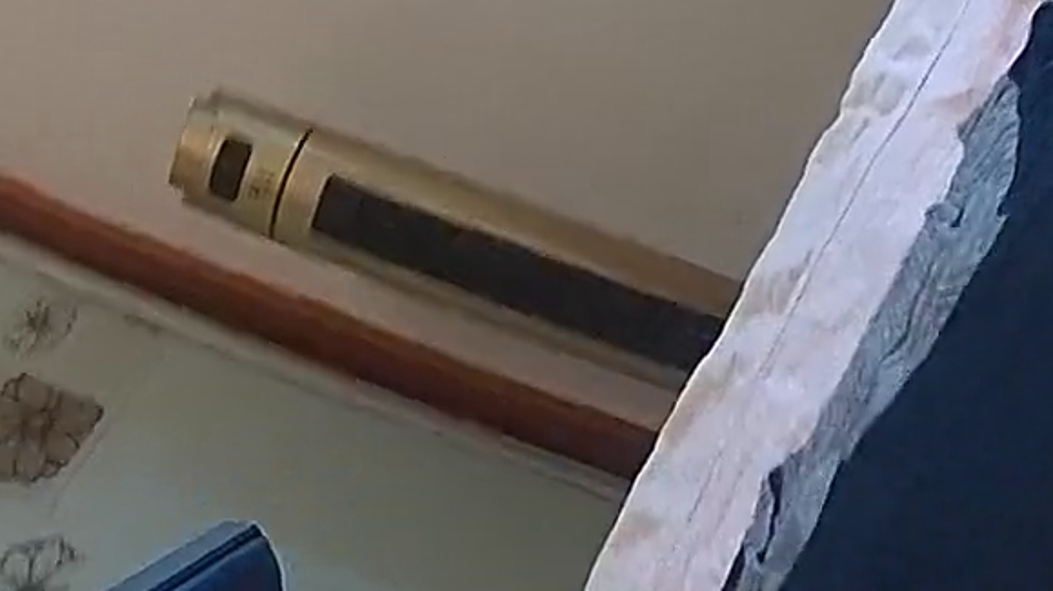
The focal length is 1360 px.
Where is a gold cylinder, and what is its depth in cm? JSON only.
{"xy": [300, 171], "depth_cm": 129.3}
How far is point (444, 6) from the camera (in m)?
1.421
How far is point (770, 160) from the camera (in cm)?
145.1
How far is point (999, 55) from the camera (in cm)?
39.4
